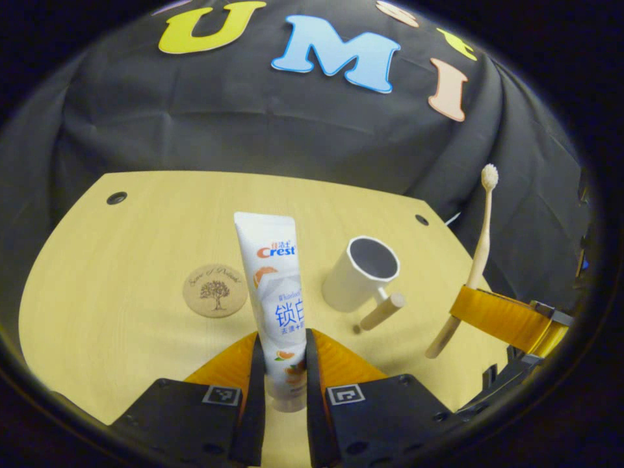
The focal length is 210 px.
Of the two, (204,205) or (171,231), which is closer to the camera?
(171,231)

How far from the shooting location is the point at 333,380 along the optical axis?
3.06 inches

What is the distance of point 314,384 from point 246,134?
26.67 inches

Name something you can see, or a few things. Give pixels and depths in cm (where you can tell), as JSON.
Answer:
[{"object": "round cork coaster", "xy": [215, 298], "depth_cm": 25.9}, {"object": "wooden handle", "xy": [383, 312], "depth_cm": 22.1}, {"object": "white toothpaste tube", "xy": [271, 273], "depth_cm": 10.2}, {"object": "toothbrush", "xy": [476, 260]}, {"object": "light wooden table", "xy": [128, 260], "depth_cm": 25.0}, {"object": "white cup", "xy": [359, 276], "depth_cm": 23.4}]

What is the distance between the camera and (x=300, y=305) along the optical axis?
0.111m

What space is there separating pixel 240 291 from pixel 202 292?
57mm

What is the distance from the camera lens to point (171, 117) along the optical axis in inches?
17.64

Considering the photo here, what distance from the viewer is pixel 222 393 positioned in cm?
5.4

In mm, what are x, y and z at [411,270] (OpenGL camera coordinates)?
(227, -91, -429)

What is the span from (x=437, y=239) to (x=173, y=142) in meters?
0.924

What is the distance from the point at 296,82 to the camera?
1.560ft

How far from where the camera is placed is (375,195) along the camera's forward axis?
692 mm

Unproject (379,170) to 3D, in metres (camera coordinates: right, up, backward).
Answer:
(0.257, 0.267, -0.721)

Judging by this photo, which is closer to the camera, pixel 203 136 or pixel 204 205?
pixel 204 205

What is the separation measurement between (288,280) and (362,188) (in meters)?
0.715

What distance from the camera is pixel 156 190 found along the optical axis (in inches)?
16.17

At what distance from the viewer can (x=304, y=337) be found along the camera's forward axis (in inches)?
4.46

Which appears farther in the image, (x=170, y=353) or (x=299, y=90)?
(x=299, y=90)
